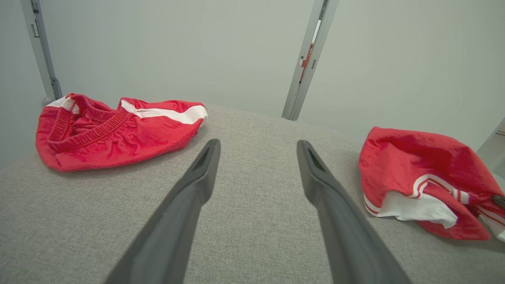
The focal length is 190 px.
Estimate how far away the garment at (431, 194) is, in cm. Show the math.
Actual size ≈ 13.6 cm
Edges: (427, 230), (440, 135)
Apparent size = √((440 − 427)² + (230 − 135)²) = 96 px
Depth = focal length × actual size ÷ apparent size = 190 × 13.6 ÷ 96 = 26.9 cm
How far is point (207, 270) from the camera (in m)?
0.18
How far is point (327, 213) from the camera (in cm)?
6.9
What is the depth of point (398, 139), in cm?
29.5
